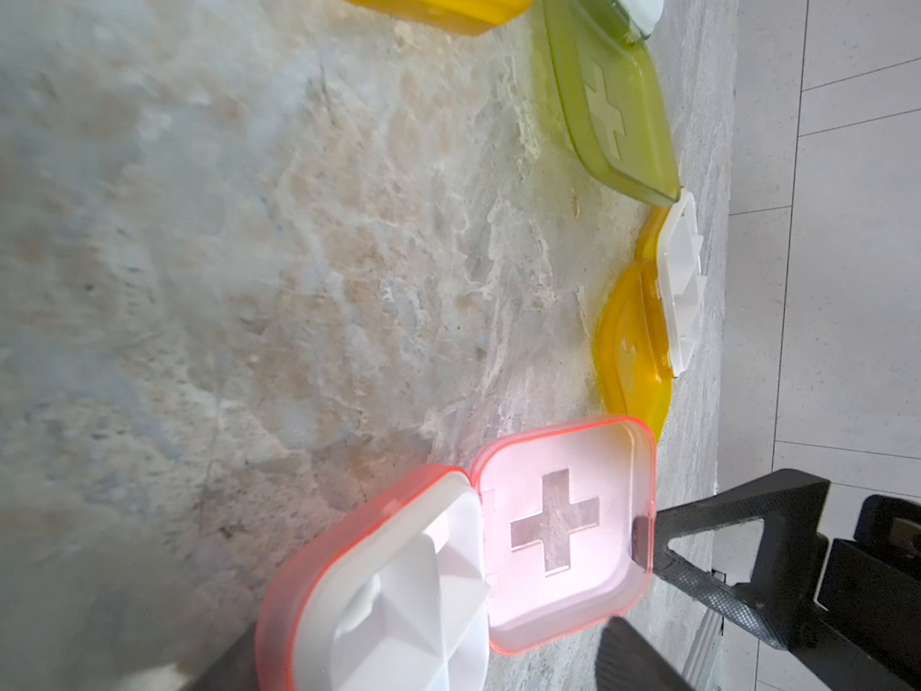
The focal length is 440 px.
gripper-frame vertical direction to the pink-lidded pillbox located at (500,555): down
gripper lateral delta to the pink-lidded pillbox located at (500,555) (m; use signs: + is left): -0.020
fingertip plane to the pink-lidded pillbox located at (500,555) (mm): 43
